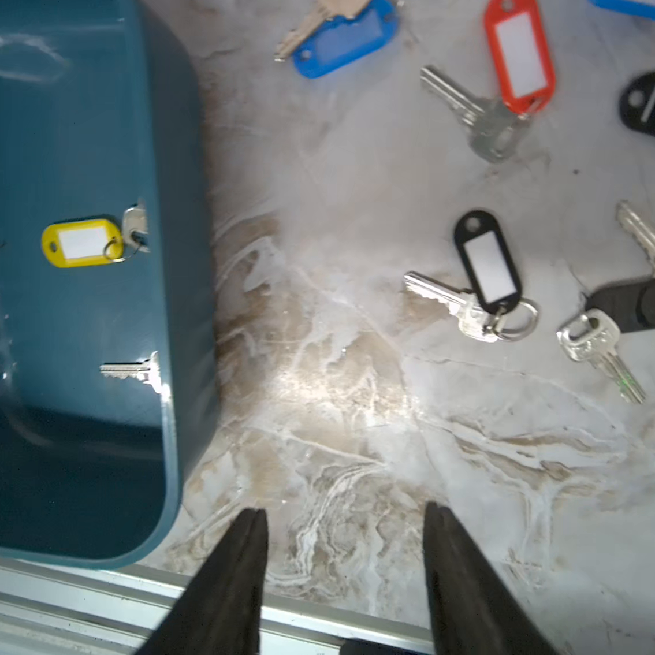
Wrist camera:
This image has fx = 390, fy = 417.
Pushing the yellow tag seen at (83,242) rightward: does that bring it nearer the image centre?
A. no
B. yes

B. yes

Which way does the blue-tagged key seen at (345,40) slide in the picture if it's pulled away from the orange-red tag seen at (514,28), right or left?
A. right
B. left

B. left

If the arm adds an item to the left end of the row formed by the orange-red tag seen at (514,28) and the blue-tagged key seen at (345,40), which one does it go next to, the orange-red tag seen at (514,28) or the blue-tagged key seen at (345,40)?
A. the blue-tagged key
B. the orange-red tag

A. the blue-tagged key

